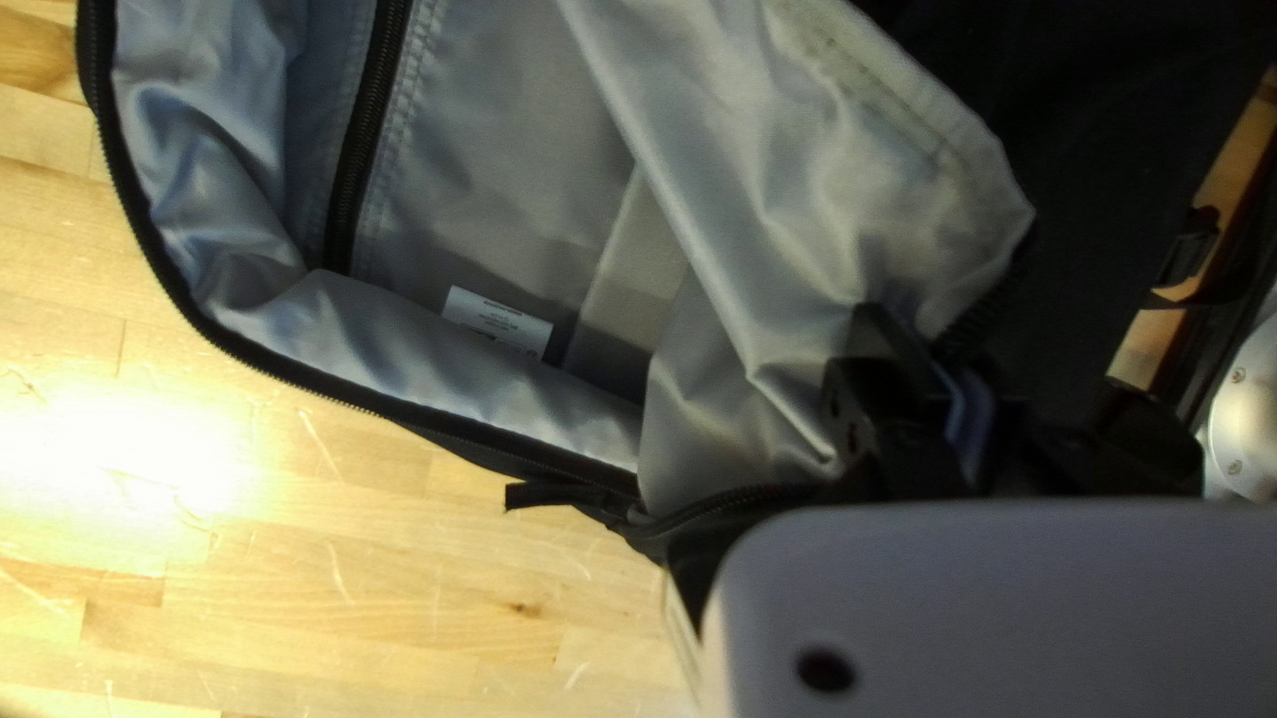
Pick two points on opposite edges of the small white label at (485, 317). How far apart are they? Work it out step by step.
Physical span ~ 4.5 cm
Edges: (445, 302), (547, 342)
Span in pixels = sqrt((547 - 445)**2 + (342 - 302)**2) = 110 px
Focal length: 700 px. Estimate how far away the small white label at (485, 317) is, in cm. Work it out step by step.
Depth = focal length * physical span / span in pixels = 700 * 4.5 / 110 = 28.6 cm
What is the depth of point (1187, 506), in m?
0.081
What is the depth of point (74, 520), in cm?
32.8
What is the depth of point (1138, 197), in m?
0.258
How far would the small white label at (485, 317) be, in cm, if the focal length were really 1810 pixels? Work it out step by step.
Depth = focal length * physical span / span in pixels = 1810 * 4.5 / 110 = 74.0 cm
